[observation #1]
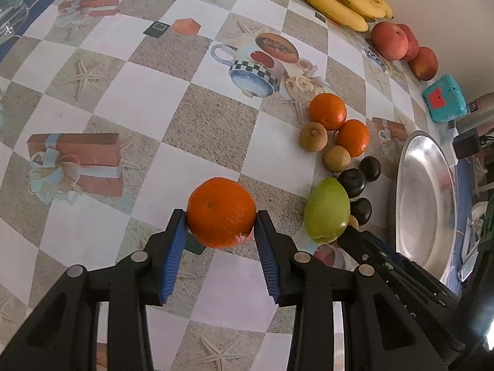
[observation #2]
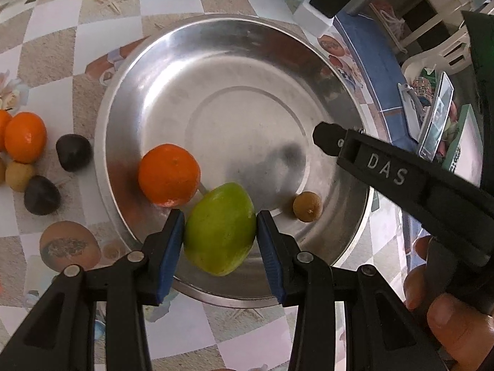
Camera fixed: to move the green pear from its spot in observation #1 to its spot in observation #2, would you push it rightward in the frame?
No

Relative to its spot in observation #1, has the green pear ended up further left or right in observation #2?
Left

